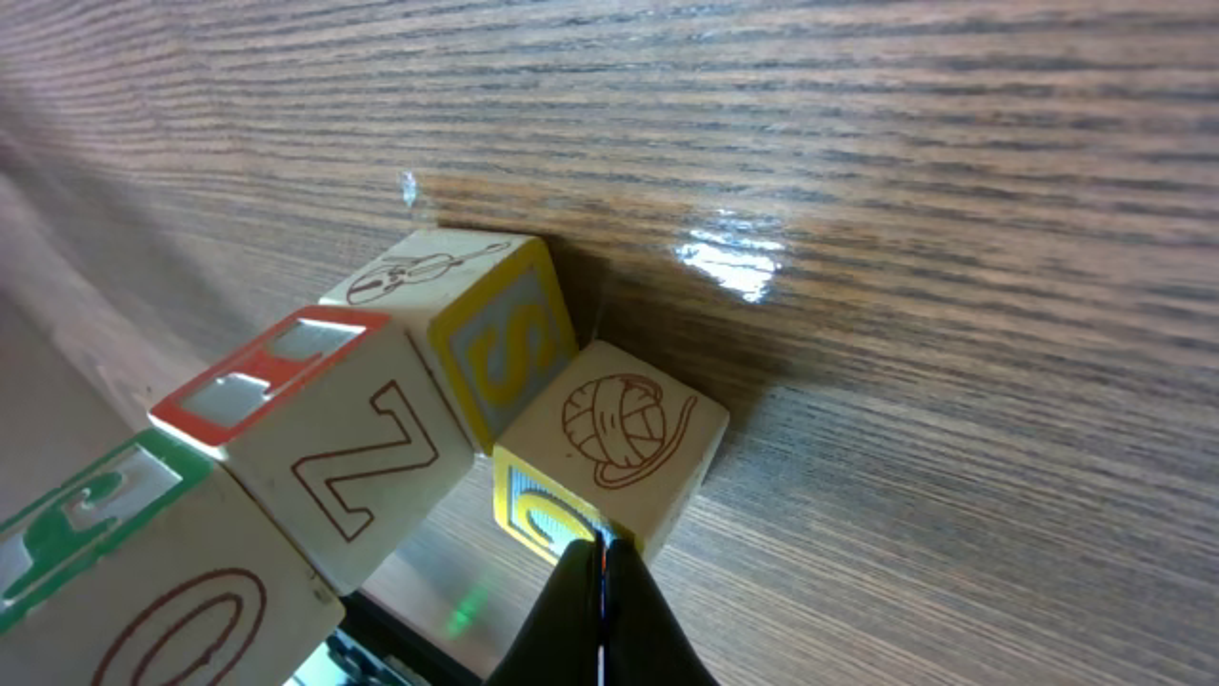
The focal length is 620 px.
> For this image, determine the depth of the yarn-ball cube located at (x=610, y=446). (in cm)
Roughly 10.1 centimetres from the viewpoint.
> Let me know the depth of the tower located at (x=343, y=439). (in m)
0.086 metres, roughly.
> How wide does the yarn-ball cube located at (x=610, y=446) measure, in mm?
The yarn-ball cube located at (x=610, y=446): about 31 millimetres.
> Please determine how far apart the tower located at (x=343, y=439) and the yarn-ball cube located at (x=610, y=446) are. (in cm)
Somewhere around 4.0 centimetres.
